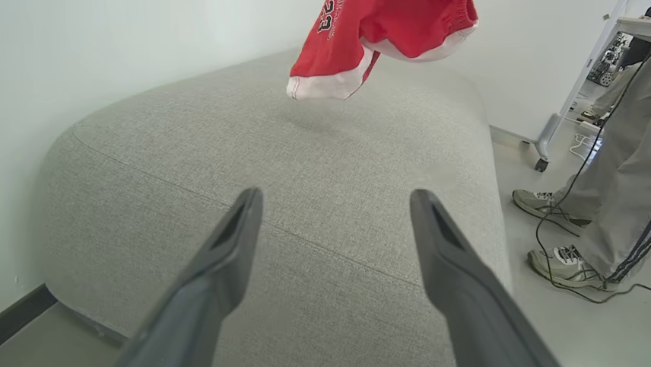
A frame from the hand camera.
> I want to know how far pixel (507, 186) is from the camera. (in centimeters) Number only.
140.0
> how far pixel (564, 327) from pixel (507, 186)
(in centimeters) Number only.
67.3
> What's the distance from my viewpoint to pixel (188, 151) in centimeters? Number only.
39.8
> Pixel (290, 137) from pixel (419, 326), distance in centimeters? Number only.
25.5
